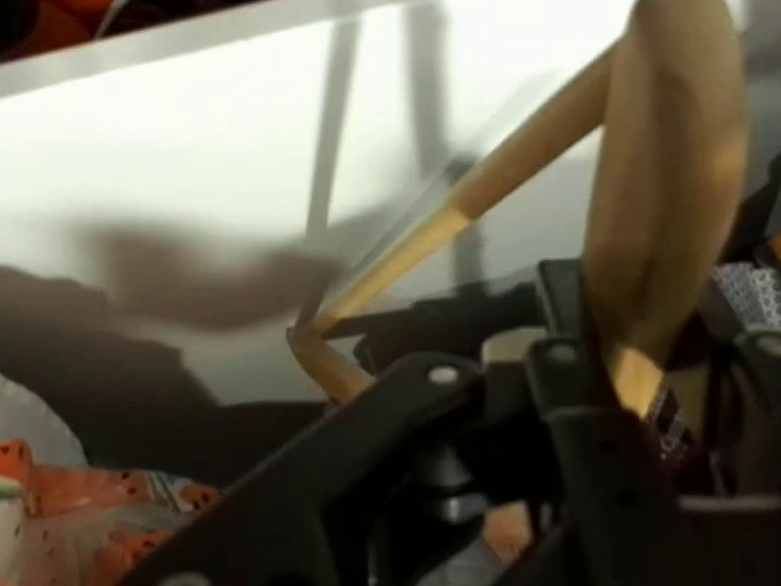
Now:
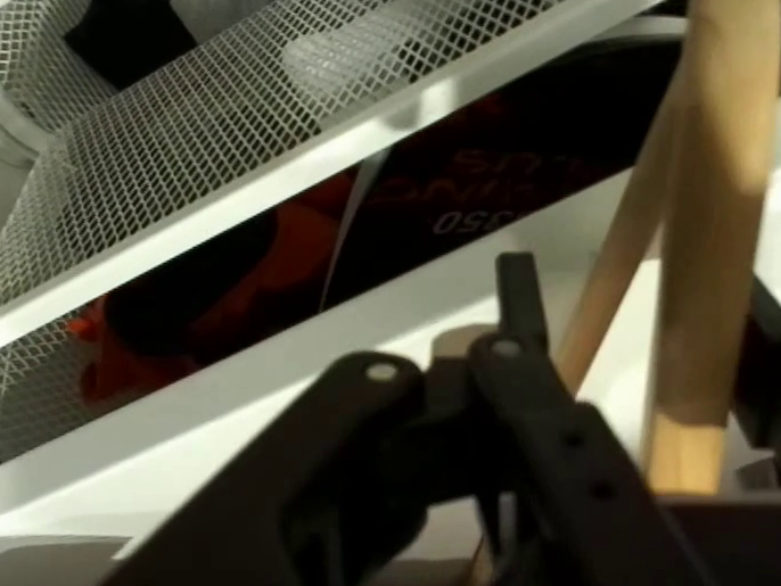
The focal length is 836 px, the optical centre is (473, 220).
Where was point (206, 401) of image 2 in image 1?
out of view
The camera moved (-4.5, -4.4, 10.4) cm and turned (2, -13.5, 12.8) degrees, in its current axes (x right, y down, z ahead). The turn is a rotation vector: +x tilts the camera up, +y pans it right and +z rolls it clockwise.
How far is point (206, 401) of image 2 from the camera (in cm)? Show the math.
In image 1: out of view, so can't triangulate
Depth by eye ≈ 21.5 cm
